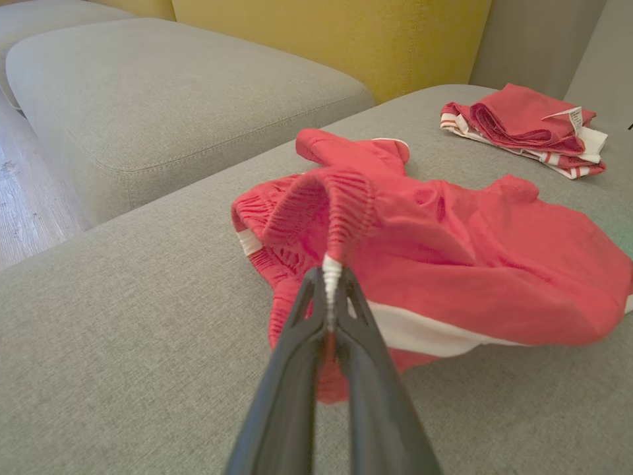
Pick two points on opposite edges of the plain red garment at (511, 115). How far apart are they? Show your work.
Actual size ≈ 12.9 cm
Edge pixels: (456, 109), (570, 123)
Apparent size = √((570 - 456)² + (123 - 109)²) = 115 px
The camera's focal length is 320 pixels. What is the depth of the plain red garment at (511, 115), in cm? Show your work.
Depth = focal length · actual size / apparent size = 320 · 12.9 / 115 = 35.9 cm
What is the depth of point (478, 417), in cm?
16.8
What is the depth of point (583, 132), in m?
0.395
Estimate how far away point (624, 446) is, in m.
0.164
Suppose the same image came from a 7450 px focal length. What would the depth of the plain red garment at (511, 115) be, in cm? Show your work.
Depth = focal length · actual size / apparent size = 7450 · 12.9 / 115 = 835.7 cm
